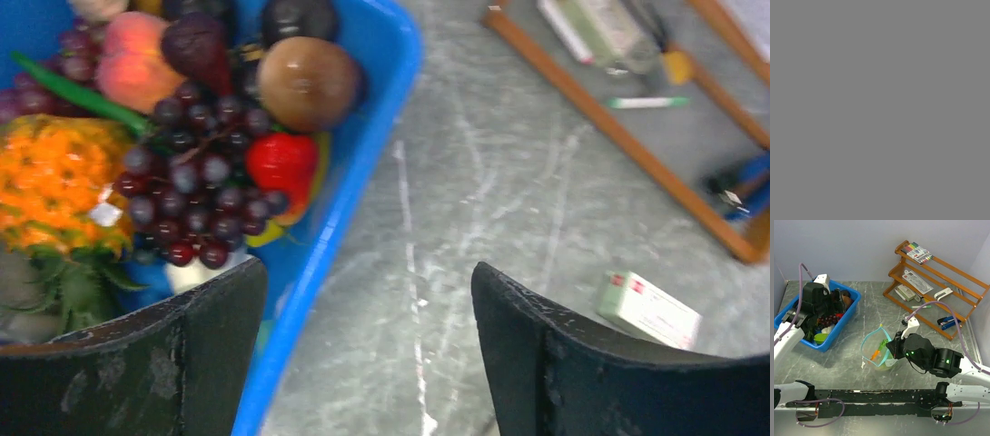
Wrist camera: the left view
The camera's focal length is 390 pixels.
In the left-right direction, the pineapple at pixel (57, 182) is displaced from the claw by 20.6 centimetres left.
Relative to the jaws, the side-to-side position of the brown round fruit at pixel (307, 82) is 5.2 centimetres left.
Measured sideways from the fingers, the position of the strawberry at pixel (284, 162) is 7.4 centimetres left.
To be level with the pineapple at pixel (57, 182), the gripper must still advance 9.4 centimetres.
The remaining forward travel before the fingers are even with the brown round fruit at pixel (307, 82) is 17.9 centimetres.
